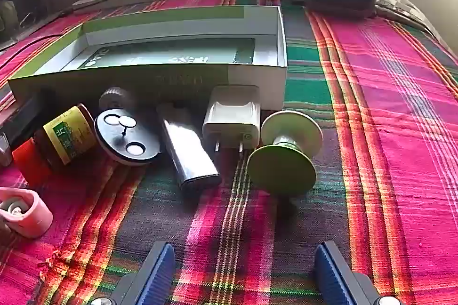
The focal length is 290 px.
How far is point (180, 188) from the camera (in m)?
0.15
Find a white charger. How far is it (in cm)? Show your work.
Pixel: (232, 120)
Endpoints: (205, 117), (260, 117)
Apparent size = 260 - 205 = 55 px
True size ≈ 3.2 cm
Distance from the camera = focal length · true size / apparent size = 290 · 3.2 / 55 = 16.9 cm
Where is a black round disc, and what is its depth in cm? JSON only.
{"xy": [126, 137], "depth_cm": 15.7}
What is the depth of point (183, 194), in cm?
15.0
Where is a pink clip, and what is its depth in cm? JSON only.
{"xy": [20, 212], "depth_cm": 12.3}
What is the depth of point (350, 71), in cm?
24.5
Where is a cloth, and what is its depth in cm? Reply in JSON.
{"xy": [432, 140], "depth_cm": 17.9}
